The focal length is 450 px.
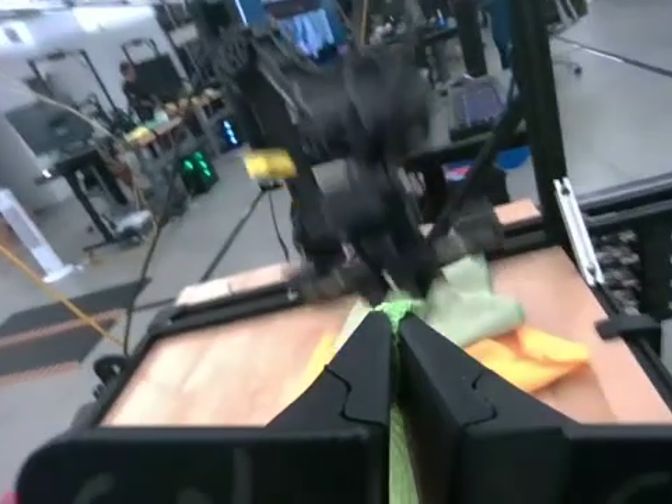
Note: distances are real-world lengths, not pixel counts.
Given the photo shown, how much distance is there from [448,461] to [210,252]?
357.8 cm

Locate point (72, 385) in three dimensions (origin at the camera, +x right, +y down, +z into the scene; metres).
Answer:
(-1.447, 0.735, 2.510)

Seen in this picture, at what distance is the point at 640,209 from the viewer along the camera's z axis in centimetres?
64.1

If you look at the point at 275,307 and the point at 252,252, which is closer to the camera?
the point at 275,307

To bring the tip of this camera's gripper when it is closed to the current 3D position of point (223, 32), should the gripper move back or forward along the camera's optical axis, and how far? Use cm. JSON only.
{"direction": "forward", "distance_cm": 42.4}

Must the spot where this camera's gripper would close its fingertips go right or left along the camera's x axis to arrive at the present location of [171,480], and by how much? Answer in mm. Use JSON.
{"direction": "left", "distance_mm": 27}

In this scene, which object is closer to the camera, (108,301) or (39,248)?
(108,301)

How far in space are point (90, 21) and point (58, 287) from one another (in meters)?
2.932

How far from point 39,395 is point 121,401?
230.6 cm

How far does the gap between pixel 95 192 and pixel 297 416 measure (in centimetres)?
496.6

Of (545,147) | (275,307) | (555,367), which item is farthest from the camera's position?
(275,307)

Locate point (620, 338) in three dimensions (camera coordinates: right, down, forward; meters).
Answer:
(0.316, 0.095, 0.487)

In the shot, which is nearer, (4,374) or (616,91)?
(4,374)

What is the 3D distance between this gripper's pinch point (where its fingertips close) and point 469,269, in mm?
558

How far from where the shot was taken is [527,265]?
0.659 meters

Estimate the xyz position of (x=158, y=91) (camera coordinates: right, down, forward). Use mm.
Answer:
(-1794, -1629, 4656)

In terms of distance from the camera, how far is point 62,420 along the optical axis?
2253 mm

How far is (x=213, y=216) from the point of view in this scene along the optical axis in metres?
4.262

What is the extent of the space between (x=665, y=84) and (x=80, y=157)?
4.877 metres

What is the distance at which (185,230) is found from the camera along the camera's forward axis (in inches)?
165.53

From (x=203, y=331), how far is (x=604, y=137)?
3043mm

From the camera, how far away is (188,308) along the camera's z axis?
89.2 centimetres

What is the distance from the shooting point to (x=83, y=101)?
14.606 feet

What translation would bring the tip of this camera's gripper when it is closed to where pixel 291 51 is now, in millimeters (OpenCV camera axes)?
(-63, -245, 401)

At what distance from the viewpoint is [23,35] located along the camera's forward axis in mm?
4816

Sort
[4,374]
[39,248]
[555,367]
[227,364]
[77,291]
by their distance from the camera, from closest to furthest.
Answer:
[555,367]
[227,364]
[4,374]
[77,291]
[39,248]

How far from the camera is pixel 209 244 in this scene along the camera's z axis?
12.019 ft
